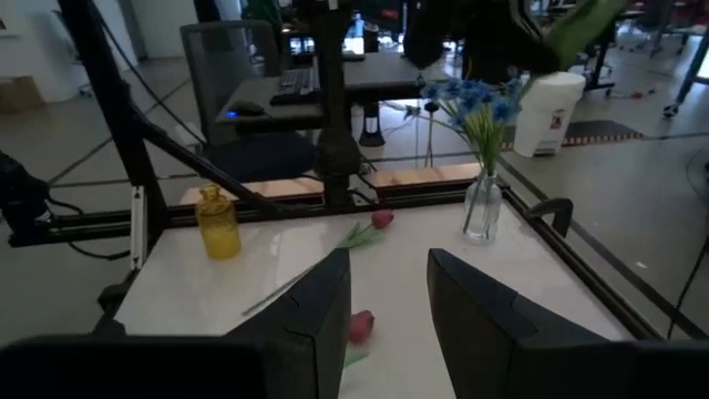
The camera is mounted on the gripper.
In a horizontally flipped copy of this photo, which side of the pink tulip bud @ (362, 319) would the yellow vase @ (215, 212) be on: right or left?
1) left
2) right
2
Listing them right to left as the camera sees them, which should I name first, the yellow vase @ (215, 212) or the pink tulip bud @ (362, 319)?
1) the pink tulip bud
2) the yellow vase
1
